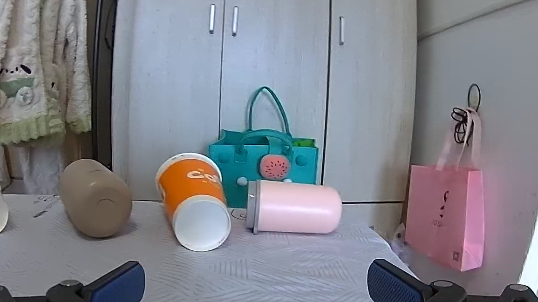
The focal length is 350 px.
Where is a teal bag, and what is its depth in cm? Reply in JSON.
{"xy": [246, 156], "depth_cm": 92.0}
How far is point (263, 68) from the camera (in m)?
1.071
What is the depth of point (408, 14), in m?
1.086
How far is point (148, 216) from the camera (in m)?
0.444
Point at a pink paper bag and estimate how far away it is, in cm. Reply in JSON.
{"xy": [446, 195], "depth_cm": 88.0}
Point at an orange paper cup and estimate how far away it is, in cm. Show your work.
Position in the image: (189, 181)
Opposite edges: (165, 211), (223, 192)
Apparent span = sqrt((223 - 165)^2 + (211 - 192)^2) = 61 px
Actual span ≈ 6.8 cm
Distance from the camera = focal length * actual span / apparent span = 350 * 6.8 / 61 = 39.0 cm
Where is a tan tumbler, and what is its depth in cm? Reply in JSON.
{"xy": [96, 197], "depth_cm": 34.2}
